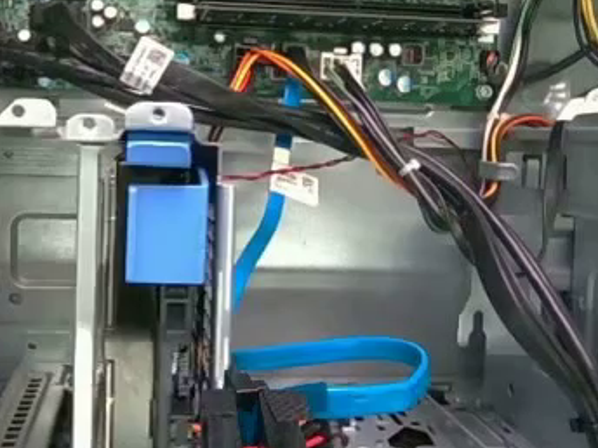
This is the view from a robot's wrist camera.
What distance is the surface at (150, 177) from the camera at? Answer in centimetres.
18.1
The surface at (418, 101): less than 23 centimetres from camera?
No
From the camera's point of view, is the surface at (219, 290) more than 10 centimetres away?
Yes
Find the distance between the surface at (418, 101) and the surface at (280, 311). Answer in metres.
0.126
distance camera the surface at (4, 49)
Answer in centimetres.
25.8
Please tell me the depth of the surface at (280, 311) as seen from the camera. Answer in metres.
0.360
